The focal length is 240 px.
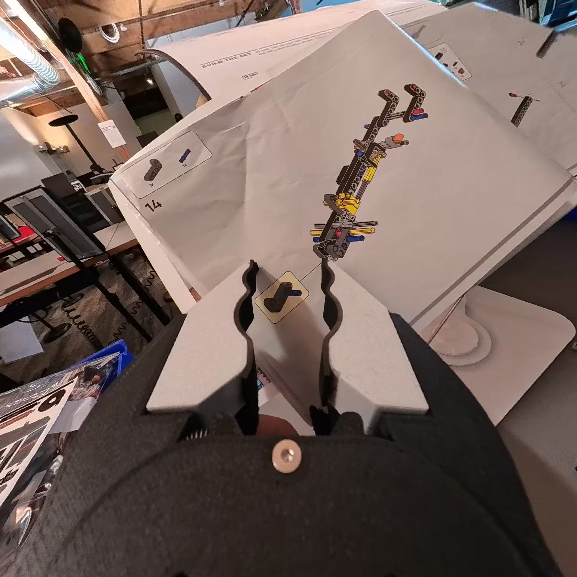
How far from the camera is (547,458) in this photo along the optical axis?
20.3cm

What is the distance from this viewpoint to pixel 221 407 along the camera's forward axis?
0.219 feet

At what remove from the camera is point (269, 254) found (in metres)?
0.150

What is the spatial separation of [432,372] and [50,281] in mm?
1643

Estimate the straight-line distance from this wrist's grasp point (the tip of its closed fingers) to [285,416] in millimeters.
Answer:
223

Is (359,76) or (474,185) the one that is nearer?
(474,185)

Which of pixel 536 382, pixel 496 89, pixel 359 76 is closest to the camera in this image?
pixel 359 76

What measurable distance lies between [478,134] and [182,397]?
0.214 meters

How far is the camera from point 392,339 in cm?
8.2

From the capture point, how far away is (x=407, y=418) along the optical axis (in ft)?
0.197

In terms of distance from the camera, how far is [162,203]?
155mm

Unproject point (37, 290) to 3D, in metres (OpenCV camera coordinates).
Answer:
(-1.226, 0.010, 1.184)

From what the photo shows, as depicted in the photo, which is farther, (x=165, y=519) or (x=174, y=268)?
(x=174, y=268)

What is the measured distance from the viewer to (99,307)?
2.605m

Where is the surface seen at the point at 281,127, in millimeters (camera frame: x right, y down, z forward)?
(-5, -110, 165)

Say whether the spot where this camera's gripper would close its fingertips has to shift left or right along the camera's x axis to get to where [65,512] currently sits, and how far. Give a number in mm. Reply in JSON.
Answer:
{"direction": "left", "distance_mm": 42}

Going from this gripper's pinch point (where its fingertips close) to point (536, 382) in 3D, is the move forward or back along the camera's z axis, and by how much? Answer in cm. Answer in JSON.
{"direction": "forward", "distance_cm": 9.5}

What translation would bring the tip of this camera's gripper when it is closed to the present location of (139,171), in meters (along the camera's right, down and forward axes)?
(-0.098, -0.061, 0.007)

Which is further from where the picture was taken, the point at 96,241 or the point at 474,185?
the point at 96,241

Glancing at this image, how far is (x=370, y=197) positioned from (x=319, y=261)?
2.08 inches

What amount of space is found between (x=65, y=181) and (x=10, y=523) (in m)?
4.596

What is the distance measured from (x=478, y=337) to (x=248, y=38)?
0.395 meters

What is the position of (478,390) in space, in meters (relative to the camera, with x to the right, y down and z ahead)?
(0.199, 0.107, 0.253)

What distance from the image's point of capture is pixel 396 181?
15.4cm

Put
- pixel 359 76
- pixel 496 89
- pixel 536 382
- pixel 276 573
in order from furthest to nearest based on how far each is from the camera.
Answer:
pixel 536 382 > pixel 496 89 > pixel 359 76 > pixel 276 573

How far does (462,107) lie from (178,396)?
0.225 m

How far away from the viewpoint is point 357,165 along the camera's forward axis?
15.8 cm
